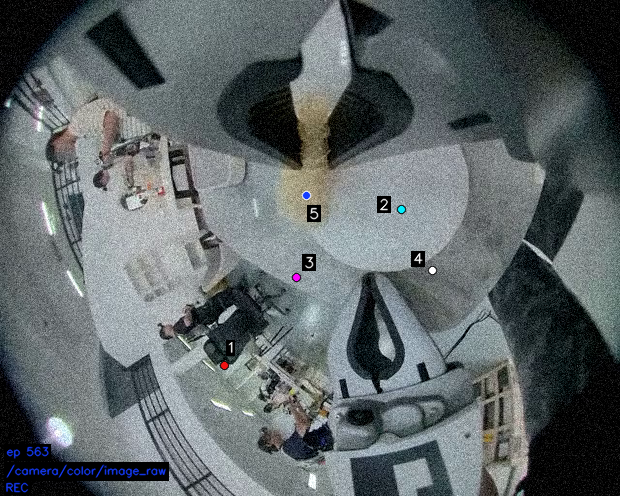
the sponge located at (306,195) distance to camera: 118 mm
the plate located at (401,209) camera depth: 108 mm
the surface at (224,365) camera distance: 3286 mm
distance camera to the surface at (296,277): 234 mm
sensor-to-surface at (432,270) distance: 112 mm
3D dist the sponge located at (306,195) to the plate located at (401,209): 81 mm
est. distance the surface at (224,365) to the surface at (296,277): 5327 mm
